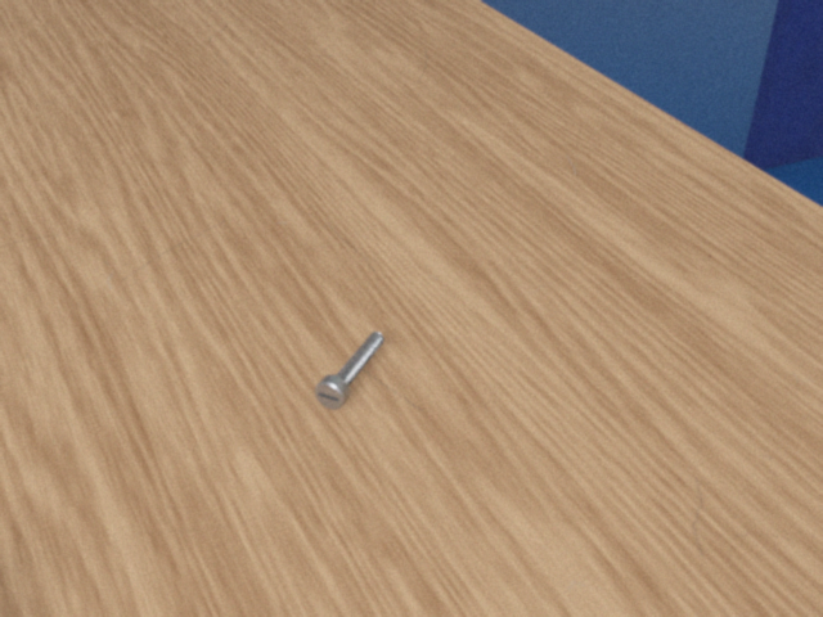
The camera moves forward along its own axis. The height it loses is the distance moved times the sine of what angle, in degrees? 34 deg.
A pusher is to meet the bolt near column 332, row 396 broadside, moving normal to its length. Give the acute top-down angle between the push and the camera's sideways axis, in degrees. 23 deg.
